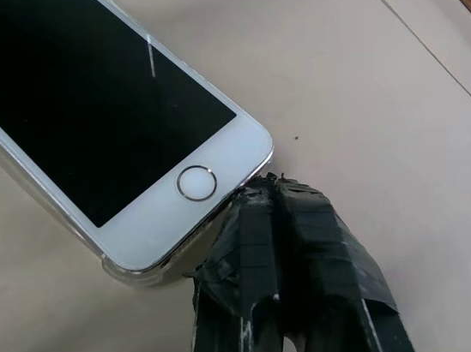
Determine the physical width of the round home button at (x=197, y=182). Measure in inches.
0.4 inches
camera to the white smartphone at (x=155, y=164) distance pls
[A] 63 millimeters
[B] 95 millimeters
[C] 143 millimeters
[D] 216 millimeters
[B]
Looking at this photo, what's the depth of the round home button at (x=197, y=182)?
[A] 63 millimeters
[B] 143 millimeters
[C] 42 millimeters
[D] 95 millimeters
[D]
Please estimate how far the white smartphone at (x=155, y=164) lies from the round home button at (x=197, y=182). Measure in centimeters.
1.3 centimeters
